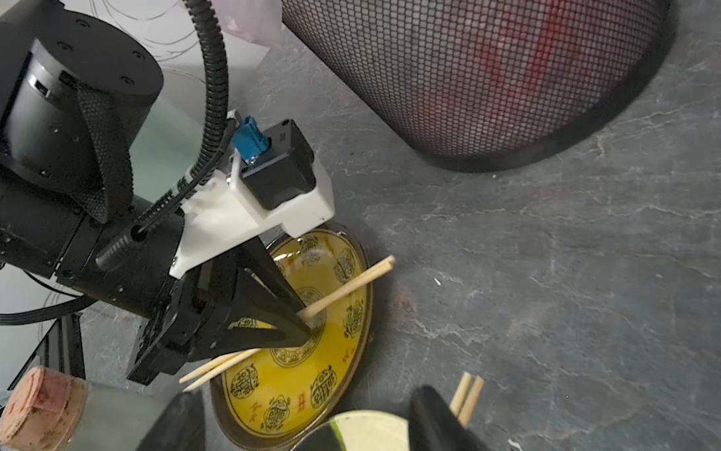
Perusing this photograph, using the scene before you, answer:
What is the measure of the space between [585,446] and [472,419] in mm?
47

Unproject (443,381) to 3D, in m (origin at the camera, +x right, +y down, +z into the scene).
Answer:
(0.040, 0.072, 0.251)

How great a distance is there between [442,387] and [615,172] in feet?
0.446

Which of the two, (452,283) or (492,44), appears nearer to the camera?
(492,44)

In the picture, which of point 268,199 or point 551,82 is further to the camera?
point 551,82

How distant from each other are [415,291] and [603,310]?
0.099 meters

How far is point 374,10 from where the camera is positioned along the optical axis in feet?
0.646

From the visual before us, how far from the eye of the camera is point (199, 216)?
215 millimetres

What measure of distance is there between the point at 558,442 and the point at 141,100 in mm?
220

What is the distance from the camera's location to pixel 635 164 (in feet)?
0.789

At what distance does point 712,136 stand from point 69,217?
30.6 centimetres

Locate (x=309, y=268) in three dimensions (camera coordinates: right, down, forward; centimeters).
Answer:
(-4.1, 2.9, 34.7)

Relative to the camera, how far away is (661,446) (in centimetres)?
19.1

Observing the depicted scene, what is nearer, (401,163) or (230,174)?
(230,174)

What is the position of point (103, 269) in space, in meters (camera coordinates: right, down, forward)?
(-0.126, 0.020, 0.207)

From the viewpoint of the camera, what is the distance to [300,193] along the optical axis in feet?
0.678

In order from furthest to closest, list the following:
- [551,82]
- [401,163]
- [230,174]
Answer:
[401,163] > [551,82] > [230,174]

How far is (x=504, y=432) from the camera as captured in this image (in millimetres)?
223

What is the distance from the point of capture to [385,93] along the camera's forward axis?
0.254 metres

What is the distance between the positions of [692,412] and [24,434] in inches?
14.09

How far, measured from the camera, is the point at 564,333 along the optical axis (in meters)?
0.227

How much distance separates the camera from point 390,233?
0.320m

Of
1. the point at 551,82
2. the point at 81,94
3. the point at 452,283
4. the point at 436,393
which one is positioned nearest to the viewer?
the point at 436,393
